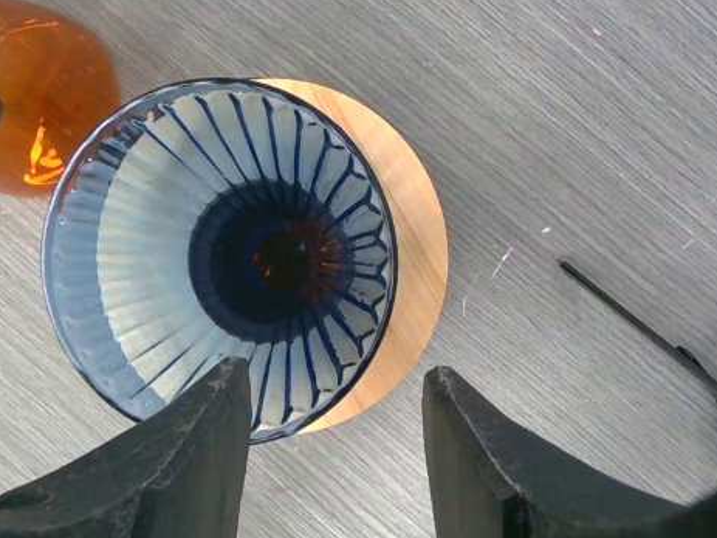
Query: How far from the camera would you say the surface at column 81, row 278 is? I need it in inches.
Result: It's 7.4 inches away.
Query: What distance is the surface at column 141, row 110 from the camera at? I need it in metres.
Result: 0.175 metres or so.
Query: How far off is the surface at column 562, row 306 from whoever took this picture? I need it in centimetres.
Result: Estimated at 31.1 centimetres.
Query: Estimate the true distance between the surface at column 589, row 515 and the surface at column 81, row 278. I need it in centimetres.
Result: 16.0 centimetres
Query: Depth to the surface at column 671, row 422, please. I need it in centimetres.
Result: The camera is 30.8 centimetres from the surface at column 671, row 422.
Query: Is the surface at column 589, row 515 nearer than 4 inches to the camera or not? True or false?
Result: true
